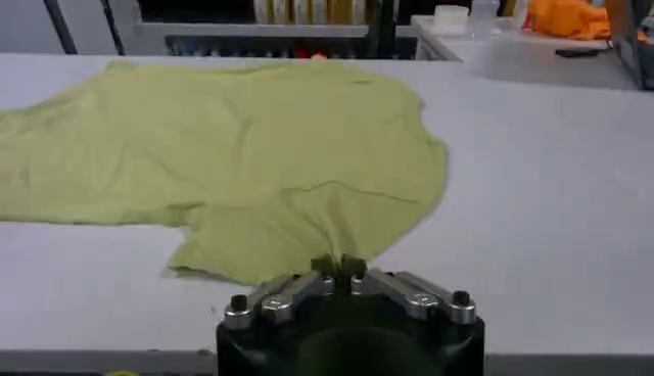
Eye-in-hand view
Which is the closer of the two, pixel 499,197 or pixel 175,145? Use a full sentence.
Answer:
Comparing pixel 499,197 and pixel 175,145, the smaller distance from the camera belongs to pixel 499,197.
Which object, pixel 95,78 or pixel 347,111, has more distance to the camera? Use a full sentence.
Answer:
Of pixel 95,78 and pixel 347,111, the more remote from the camera is pixel 95,78.
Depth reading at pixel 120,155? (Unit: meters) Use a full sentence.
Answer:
Pixel 120,155 sits 0.354 m from the camera.
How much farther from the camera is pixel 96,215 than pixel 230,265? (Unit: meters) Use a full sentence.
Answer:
The depth of pixel 96,215 minus the depth of pixel 230,265 comes out to 0.046 m.
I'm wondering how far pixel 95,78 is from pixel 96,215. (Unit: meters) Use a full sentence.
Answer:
The 3D distance between pixel 96,215 and pixel 95,78 comes to 0.383 m.
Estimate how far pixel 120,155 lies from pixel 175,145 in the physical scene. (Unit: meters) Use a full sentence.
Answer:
The estimated distance from pixel 120,155 to pixel 175,145 is 0.055 m.
